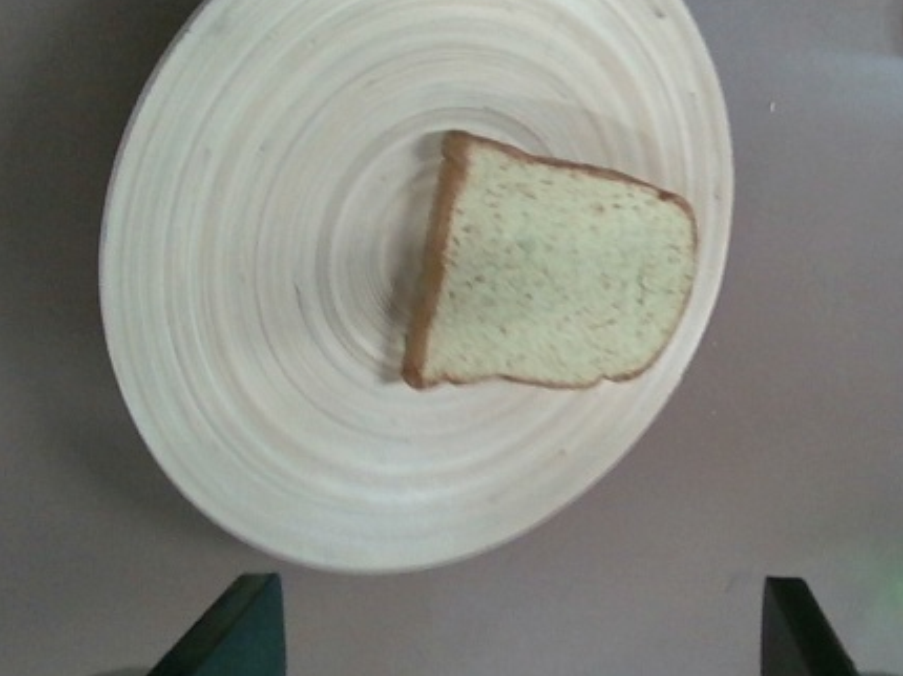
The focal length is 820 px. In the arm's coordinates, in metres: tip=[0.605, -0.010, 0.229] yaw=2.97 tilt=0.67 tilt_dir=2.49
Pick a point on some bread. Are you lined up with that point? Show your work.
Bread: at (559, 265)
Going straight down, the gripper lands at: (234, 313)
Offset right in the image ~ 0.149 m
Offset up in the image ~ -0.006 m, ignoring height (the point only appears above the landing spot because of the viewpoint)
Image right, in the arm's axes = (cos(yaw), sin(yaw)) = (cos(2.97), sin(2.97)) = (-0.985, 0.171)
Image up, in the arm's axes = (-sin(yaw), cos(yaw)) = (-0.171, -0.985)
Move = offset right * image right + offset up * image up = 0.149 * (-0.985, 0.171) + (-0.006) * (-0.171, -0.985) = (-0.146, 0.031) m
New position = tip + move = (0.605, -0.010) + (-0.146, 0.031) = (0.459, 0.021) m
Length of the move = sqrt((-0.146)**2 + 0.031**2) = 0.149 m
Lined up (within 0.02 m)? 0.149 >= 0.02, so no
